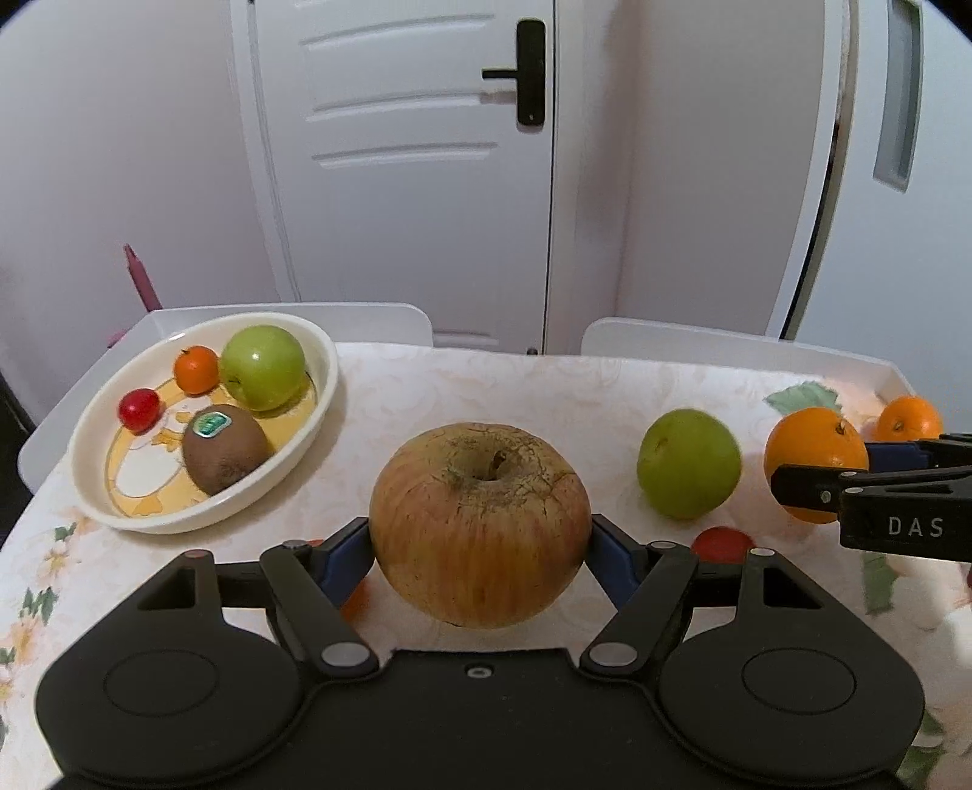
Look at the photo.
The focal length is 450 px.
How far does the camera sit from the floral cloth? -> It's about 0.289 m away.
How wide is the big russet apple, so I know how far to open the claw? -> Just about 0.065 m.
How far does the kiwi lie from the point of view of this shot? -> Roughly 0.200 m.
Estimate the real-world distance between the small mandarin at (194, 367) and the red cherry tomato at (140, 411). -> Around 0.051 m.
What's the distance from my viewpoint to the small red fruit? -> I'd estimate 0.175 m.
